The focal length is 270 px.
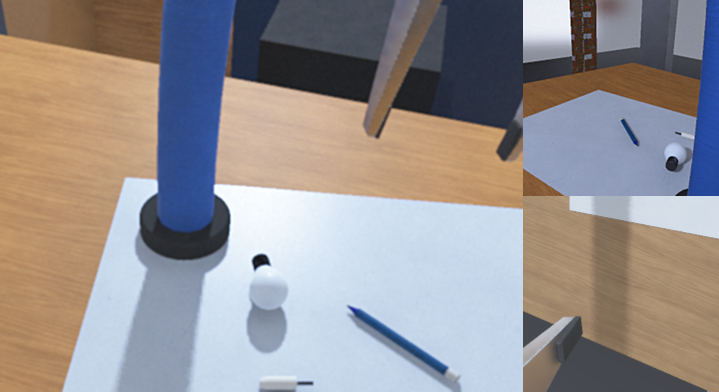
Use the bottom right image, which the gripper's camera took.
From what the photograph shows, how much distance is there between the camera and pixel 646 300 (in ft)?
1.55

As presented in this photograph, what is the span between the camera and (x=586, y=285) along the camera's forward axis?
507 mm

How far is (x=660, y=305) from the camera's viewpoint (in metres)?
0.47

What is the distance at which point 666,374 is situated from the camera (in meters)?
1.78

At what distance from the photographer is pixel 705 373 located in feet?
1.63
